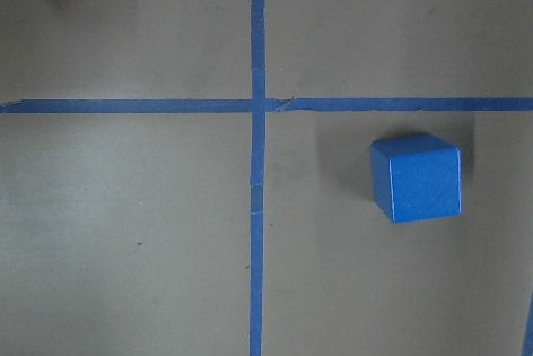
Can I get the width of the blue block?
=> 6.7 cm
What's the distance to the blue block from the camera position?
=> 35.7 cm
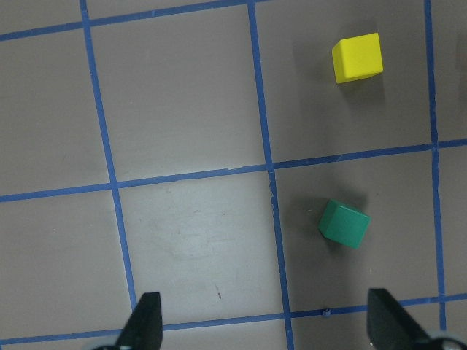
Can I get the width of the green cube?
=> 6.3 cm
What's the distance to the green cube from the camera position?
=> 46.2 cm
